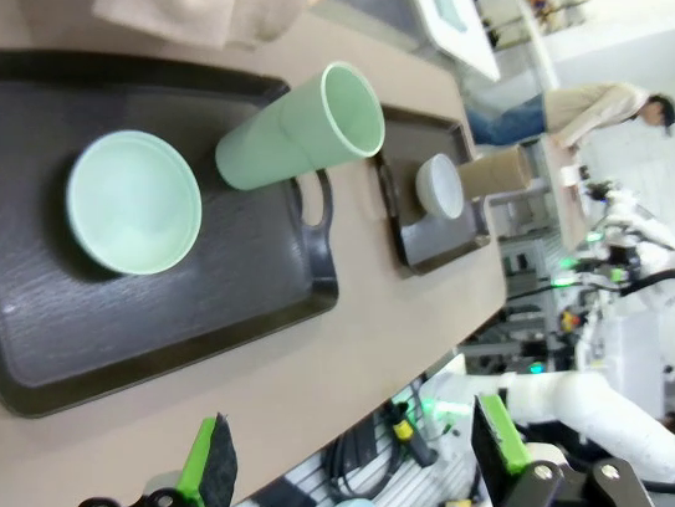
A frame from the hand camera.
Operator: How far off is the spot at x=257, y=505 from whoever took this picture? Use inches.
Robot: About 25.9in from the camera.
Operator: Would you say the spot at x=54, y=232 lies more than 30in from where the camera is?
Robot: No.
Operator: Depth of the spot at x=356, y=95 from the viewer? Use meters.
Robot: Roughly 0.417m.
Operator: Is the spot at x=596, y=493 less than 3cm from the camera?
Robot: No.
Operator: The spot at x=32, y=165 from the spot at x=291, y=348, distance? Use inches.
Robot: 15.3in or so.
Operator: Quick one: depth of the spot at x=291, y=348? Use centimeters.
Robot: Close to 58.6cm.
